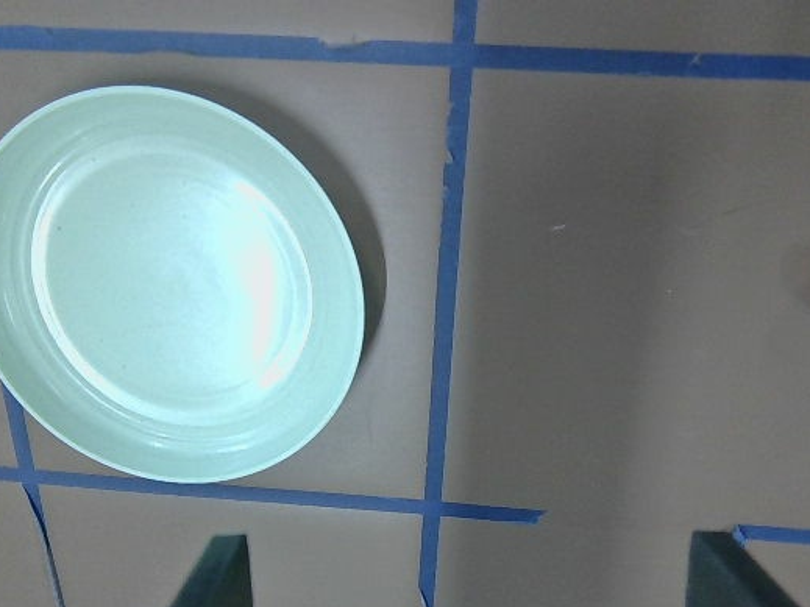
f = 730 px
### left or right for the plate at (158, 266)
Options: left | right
left

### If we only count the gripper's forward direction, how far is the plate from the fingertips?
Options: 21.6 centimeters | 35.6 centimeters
21.6 centimeters

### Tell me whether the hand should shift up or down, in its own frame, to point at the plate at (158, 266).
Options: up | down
up

